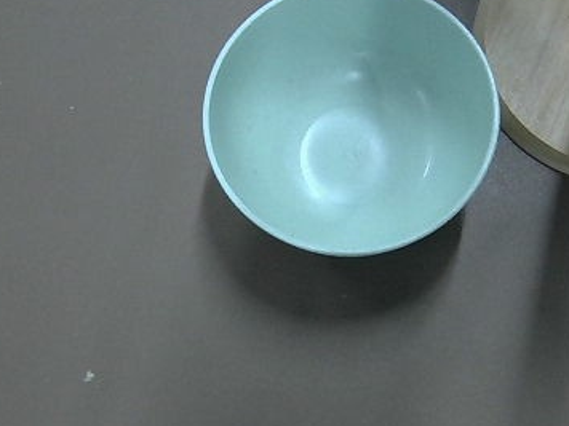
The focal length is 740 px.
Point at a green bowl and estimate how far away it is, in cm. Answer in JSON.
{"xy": [350, 106], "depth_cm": 38.1}
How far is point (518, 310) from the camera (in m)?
0.368
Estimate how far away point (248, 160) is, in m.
0.356
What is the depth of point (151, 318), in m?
0.376
